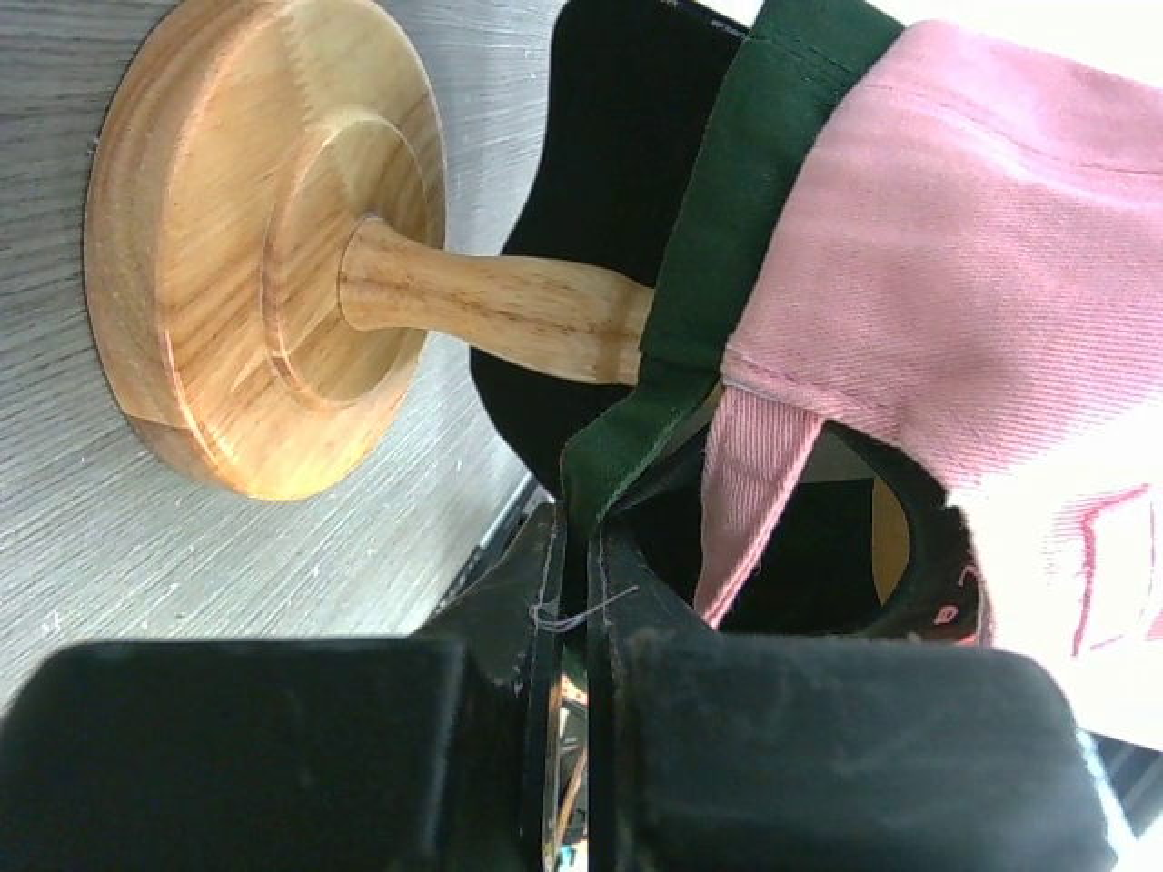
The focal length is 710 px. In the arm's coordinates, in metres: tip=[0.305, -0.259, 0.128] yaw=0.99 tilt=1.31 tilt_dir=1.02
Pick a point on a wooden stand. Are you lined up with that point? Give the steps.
Wooden stand: at (268, 271)
Going straight down, the gripper lands at: (130, 416)
Offset right in the picture ≈ 0.043 m
Offset up in the picture ≈ 0.015 m
Picture right, in the arm's axes = (cos(yaw), sin(yaw)) = (cos(0.99), sin(0.99)) = (0.549, 0.836)
Picture up, in the arm's axes = (-sin(yaw), cos(yaw)) = (-0.836, 0.549)
Move = offset right × picture right + offset up × picture up = 0.043 × (0.549, 0.836) + 0.015 × (-0.836, 0.549) = (0.011, 0.044) m
New position = tip + move = (0.305, -0.259) + (0.011, 0.044) = (0.316, -0.215) m
Length of the move = √(0.011² + 0.044²) = 0.045 m
Lined up (within 0.02 m)? 0.045 ≥ 0.02, so no
